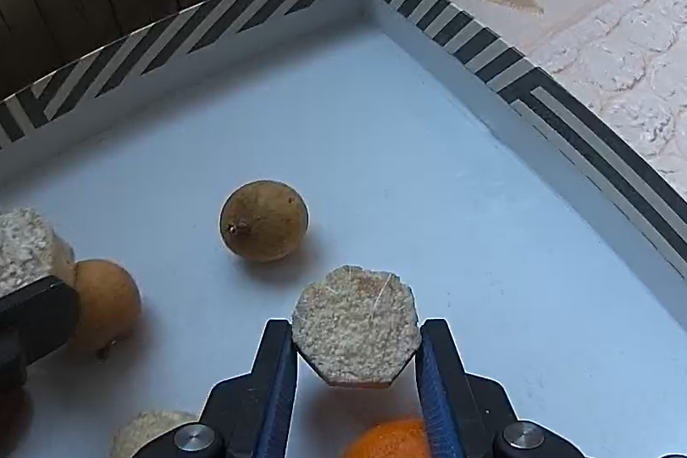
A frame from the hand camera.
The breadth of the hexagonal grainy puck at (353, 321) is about one inch.
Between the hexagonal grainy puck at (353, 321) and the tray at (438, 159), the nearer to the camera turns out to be the hexagonal grainy puck.
